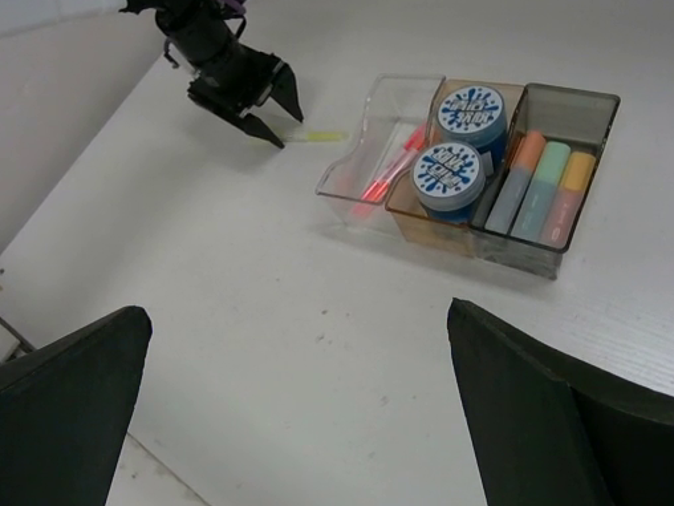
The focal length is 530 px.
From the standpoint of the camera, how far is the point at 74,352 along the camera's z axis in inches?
4.07

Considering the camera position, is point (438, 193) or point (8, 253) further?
point (8, 253)

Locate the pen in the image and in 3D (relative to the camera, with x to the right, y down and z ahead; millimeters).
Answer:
(323, 138), at (-18, -139, 636)

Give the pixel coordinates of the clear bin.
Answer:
(346, 178)

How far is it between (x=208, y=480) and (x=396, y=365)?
0.203 meters

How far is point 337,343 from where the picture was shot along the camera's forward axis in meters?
0.501

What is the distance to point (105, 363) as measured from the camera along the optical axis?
0.117 metres

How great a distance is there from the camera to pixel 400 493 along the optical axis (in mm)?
421

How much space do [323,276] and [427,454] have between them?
7.88 inches

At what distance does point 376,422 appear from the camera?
0.454m

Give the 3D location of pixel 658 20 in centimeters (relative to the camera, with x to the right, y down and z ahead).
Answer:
(33.5, -24.2, 55.2)

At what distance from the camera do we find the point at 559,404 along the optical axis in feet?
0.276

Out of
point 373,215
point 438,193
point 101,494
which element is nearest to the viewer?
point 101,494

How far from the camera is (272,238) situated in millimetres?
589

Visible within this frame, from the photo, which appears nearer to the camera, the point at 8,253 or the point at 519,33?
the point at 519,33

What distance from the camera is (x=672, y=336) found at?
40.9cm

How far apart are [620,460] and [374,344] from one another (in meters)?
0.424

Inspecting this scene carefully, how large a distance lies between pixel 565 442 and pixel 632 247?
16.80 inches

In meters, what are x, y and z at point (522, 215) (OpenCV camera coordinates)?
(0.165, -0.033, 0.475)
